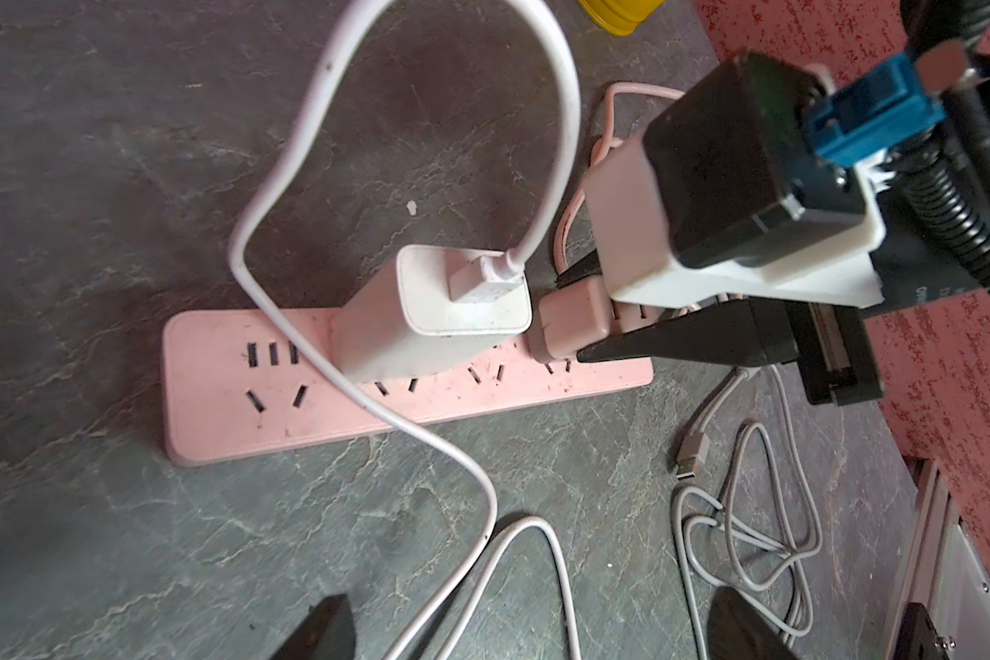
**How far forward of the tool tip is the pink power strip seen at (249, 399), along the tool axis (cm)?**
7.5 cm or so.

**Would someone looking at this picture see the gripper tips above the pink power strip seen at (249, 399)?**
No.

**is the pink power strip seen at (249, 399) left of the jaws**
yes

